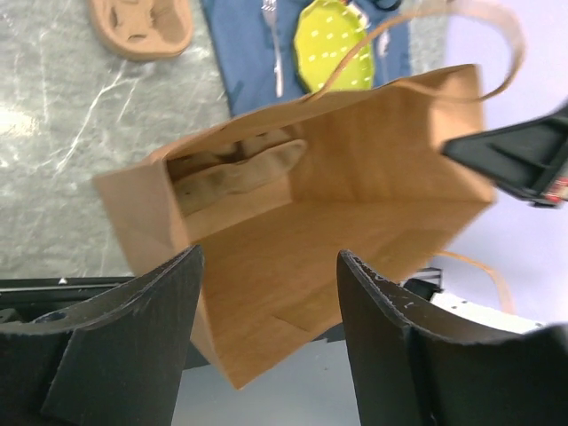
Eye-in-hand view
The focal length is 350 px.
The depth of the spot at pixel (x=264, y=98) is 53.1 centimetres.
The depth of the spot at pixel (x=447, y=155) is 30.6 centimetres.
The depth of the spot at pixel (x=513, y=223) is 76.0 centimetres.
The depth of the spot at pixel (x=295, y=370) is 59.8 centimetres.
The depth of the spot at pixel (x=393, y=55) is 73.7 centimetres.
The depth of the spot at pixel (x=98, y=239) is 40.6 centimetres.
